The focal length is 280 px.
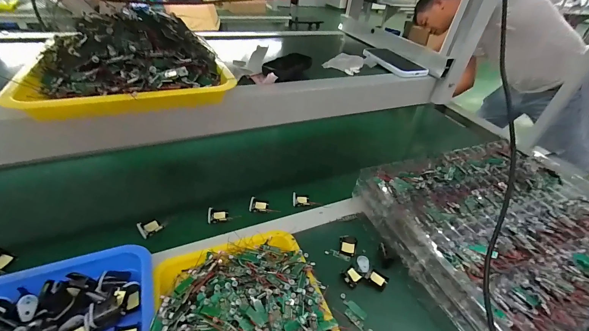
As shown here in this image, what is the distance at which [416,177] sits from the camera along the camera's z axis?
63.0 cm

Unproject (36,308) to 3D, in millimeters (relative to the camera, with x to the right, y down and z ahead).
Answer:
(-388, 215, 419)

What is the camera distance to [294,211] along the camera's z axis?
663 millimetres

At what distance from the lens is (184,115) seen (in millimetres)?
1024

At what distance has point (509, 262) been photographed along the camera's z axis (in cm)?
47.5

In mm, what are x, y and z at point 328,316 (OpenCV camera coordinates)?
(54, 240, 443)

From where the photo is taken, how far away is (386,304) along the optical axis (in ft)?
1.722

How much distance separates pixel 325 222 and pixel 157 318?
0.364 metres

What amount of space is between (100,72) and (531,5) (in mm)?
1714

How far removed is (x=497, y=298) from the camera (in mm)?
421

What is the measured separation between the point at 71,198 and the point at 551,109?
144.5 cm

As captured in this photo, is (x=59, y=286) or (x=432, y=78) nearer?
(x=59, y=286)

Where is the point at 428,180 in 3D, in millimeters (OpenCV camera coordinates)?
(301, 34, 626)

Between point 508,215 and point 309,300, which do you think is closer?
point 309,300

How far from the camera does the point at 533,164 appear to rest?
713 mm

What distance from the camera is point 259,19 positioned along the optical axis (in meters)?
2.562

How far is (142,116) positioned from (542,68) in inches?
63.43

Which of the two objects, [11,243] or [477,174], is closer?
[477,174]

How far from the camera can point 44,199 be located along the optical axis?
2.574ft

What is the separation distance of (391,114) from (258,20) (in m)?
1.853

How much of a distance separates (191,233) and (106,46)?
0.376 metres

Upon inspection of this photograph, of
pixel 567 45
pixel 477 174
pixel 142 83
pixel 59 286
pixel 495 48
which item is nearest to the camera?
pixel 142 83

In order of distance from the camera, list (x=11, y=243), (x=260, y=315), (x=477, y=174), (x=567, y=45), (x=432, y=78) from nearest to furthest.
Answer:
1. (x=260, y=315)
2. (x=432, y=78)
3. (x=477, y=174)
4. (x=11, y=243)
5. (x=567, y=45)
